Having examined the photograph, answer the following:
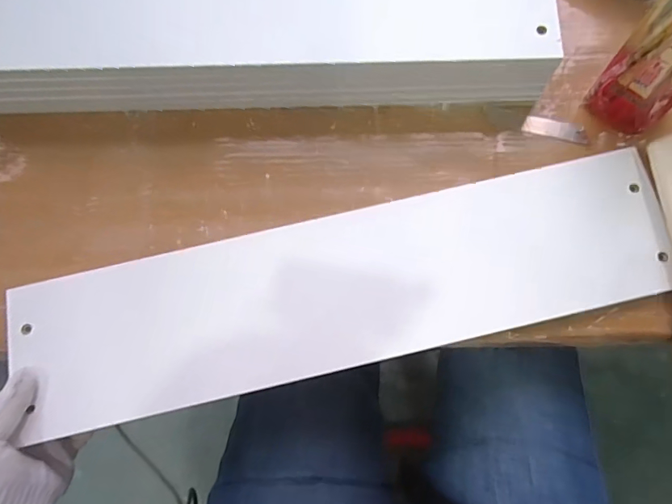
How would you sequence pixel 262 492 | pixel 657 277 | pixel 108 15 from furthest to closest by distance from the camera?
pixel 108 15 > pixel 262 492 > pixel 657 277

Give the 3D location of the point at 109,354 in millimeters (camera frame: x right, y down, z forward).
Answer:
(-186, 85, 386)

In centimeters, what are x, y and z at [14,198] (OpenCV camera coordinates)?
(-30.1, -5.1, 44.6)

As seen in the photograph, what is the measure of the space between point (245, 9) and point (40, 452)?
18.37 inches

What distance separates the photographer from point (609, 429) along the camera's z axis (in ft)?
3.61

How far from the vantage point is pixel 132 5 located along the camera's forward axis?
488 millimetres

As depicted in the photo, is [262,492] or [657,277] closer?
[657,277]

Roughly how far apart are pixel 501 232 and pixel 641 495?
1.08 m

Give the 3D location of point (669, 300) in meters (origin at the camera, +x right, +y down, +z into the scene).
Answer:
(0.282, 0.041, 0.363)

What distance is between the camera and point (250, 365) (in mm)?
367

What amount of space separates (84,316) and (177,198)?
0.413ft

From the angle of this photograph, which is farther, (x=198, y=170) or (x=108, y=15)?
(x=108, y=15)

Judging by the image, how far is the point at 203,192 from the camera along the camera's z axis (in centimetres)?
42.4

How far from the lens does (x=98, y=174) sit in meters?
0.45

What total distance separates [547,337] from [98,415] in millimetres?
373

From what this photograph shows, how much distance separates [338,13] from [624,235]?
14.00 inches

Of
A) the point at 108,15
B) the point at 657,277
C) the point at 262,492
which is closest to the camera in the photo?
the point at 657,277

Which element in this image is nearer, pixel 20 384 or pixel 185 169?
pixel 20 384

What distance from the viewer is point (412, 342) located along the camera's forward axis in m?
0.36

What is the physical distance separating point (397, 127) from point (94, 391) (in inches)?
13.66

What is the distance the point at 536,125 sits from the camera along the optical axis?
41.4 centimetres

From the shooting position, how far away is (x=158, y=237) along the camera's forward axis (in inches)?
16.48

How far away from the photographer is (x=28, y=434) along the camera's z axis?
1.215 feet
